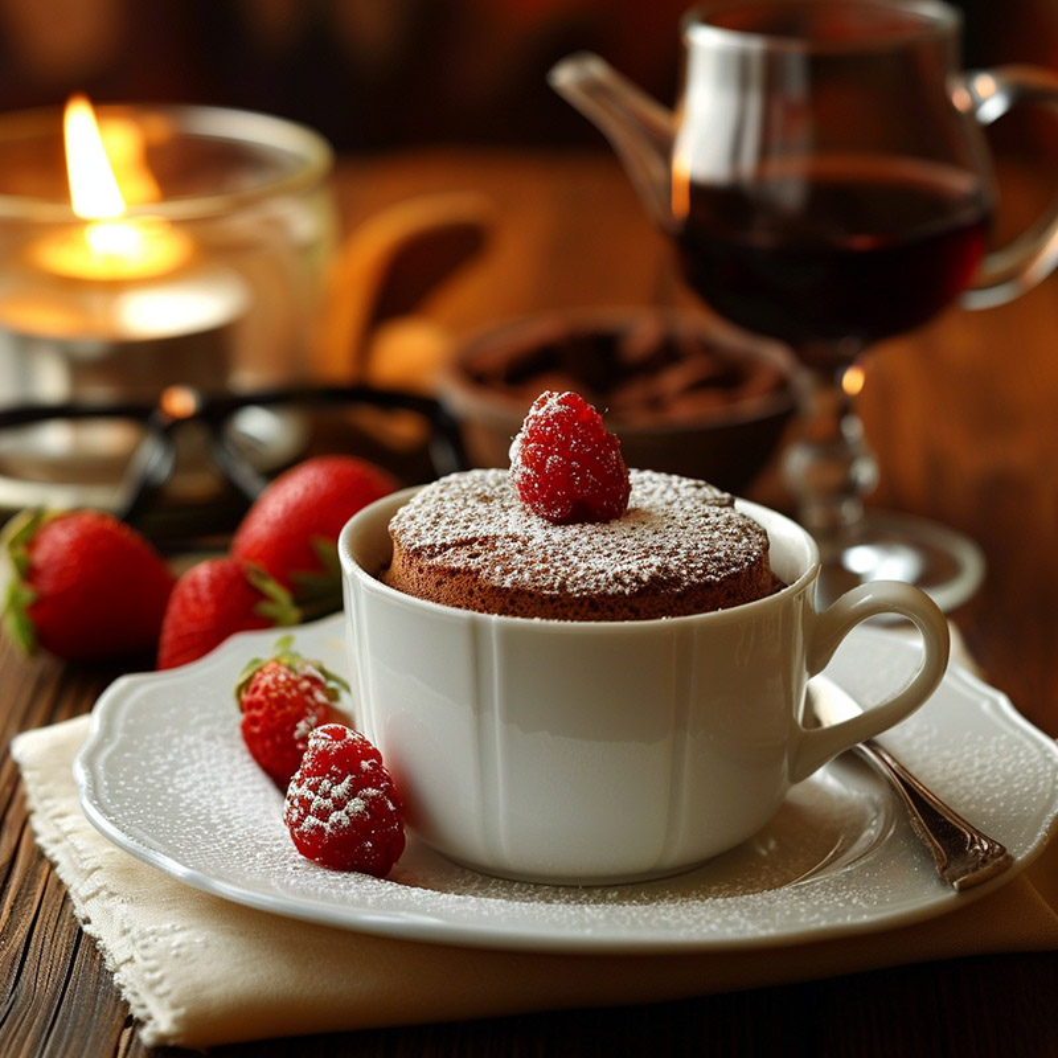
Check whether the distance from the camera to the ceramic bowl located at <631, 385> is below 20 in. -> no
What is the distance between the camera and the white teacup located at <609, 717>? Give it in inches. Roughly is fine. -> I'd say 15 in.
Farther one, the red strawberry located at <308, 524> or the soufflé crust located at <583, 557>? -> The more distant is the red strawberry.
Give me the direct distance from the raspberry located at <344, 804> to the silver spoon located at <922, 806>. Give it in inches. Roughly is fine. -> Approximately 4 in.
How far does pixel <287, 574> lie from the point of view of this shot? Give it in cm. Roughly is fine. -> That's 53 cm.
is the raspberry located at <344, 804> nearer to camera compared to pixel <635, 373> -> yes
